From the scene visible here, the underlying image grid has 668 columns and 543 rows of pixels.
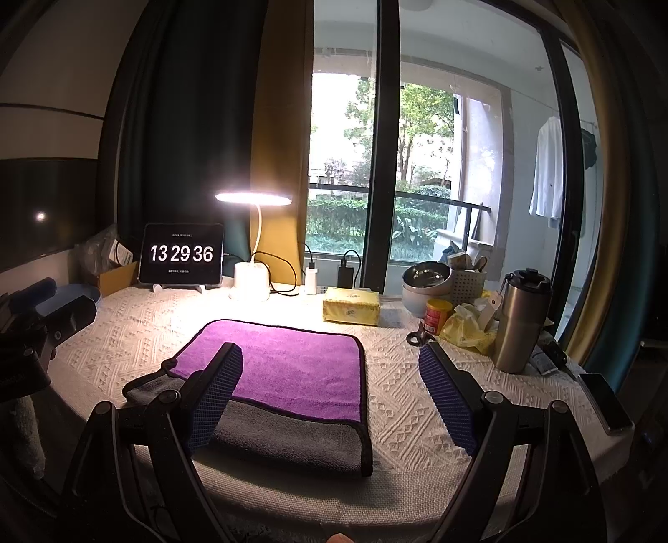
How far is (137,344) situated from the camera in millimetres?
347

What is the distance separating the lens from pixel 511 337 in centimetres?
33.6

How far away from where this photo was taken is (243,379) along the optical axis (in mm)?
324

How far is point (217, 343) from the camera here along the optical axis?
0.401m

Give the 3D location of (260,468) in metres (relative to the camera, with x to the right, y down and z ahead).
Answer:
(-0.068, 0.191, 0.191)

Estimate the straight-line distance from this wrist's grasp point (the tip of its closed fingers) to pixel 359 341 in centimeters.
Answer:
35.6

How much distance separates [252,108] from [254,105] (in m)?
0.013

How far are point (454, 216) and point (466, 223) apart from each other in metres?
0.152

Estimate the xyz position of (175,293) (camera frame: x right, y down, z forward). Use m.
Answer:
(-0.404, 0.054, 0.583)

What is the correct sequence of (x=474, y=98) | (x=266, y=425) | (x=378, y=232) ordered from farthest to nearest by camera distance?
1. (x=474, y=98)
2. (x=378, y=232)
3. (x=266, y=425)

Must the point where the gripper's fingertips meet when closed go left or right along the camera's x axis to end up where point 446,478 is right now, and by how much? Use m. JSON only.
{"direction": "right", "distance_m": 0.116}

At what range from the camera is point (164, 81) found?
1.665 feet

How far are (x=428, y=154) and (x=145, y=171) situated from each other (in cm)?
229.1

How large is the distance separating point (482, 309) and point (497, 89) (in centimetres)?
249.4

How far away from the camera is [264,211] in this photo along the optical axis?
622mm

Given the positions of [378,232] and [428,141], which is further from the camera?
[428,141]

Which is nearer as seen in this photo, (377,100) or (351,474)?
(351,474)

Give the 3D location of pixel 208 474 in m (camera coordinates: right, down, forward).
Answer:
(-0.117, 0.193, 0.169)

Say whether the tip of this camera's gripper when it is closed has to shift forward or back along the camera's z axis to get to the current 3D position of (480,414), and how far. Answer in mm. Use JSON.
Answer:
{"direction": "back", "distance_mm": 66}

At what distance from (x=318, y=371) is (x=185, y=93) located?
31.92 inches

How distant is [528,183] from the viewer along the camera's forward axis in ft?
5.654

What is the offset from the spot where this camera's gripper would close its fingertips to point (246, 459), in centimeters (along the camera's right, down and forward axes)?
(-8.3, 14.6, 6.5)

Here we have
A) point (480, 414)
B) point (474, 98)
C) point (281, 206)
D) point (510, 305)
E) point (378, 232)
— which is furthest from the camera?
point (474, 98)

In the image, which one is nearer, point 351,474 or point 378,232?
point 351,474

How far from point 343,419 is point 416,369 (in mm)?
175

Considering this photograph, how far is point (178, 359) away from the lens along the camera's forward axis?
340 mm

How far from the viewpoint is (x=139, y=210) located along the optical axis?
0.651 meters
